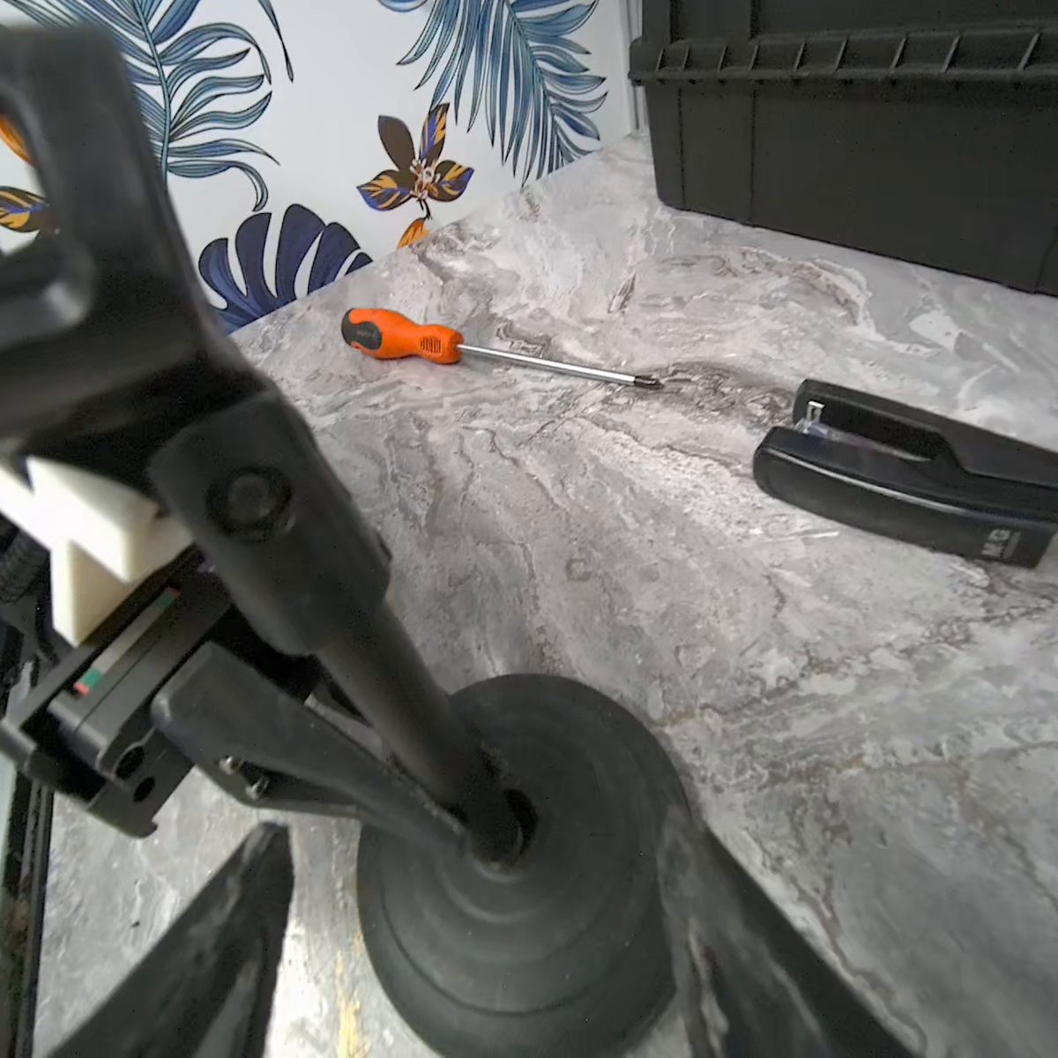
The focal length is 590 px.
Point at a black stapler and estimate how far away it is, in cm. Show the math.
Location: (898, 472)
Endpoints: (900, 539), (938, 416)
Size in pixels = sqrt((938 - 900)^2 + (539 - 416)^2) = 129 px
Physical size: about 4.8 cm
Depth = focal length * physical size / size in pixels = 590 * 4.8 / 129 = 22.0 cm
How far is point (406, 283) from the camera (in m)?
0.559
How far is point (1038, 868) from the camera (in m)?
0.159
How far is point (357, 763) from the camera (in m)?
0.139
